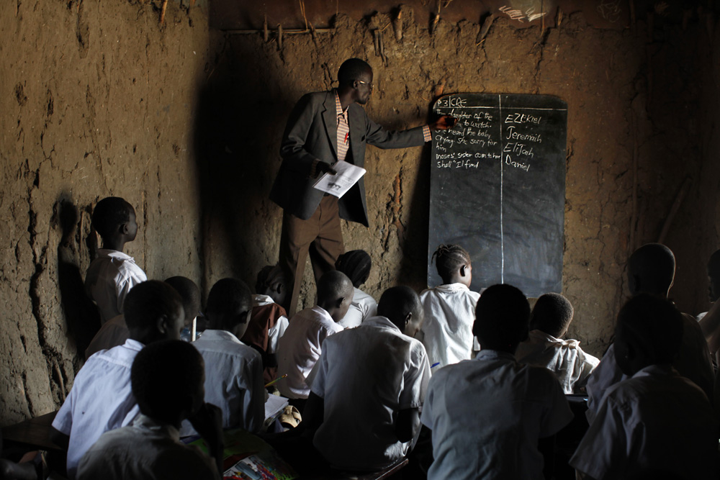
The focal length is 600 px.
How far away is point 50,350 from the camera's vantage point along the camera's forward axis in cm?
292

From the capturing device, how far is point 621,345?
163cm

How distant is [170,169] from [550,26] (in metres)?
2.96

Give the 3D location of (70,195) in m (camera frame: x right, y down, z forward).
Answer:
(-1.48, -0.23, 3.08)

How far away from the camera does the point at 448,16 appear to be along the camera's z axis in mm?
4551

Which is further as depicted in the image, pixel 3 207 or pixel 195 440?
pixel 3 207

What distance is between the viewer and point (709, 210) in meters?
4.21

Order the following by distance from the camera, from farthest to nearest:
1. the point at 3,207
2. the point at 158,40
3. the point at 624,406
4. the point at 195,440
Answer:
the point at 158,40 > the point at 3,207 > the point at 195,440 > the point at 624,406

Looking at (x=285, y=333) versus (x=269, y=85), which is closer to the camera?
(x=285, y=333)

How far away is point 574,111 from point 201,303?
316 centimetres

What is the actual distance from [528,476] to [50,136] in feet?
8.65

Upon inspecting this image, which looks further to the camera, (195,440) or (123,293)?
(123,293)

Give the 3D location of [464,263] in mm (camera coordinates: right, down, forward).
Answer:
(543, 124, 3143)

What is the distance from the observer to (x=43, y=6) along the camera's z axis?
2.87 meters

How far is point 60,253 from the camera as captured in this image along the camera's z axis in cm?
298

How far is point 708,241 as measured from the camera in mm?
4215

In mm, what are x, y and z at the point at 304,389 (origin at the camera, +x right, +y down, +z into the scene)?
(-251, 684, 2748)

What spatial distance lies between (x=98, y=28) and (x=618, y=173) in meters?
3.61

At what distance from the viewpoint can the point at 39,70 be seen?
2.86 m

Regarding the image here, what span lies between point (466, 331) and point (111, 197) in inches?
74.0

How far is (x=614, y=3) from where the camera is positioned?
4.42m

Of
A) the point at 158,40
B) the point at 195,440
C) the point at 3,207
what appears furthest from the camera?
the point at 158,40

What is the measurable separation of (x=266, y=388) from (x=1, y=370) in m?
1.17
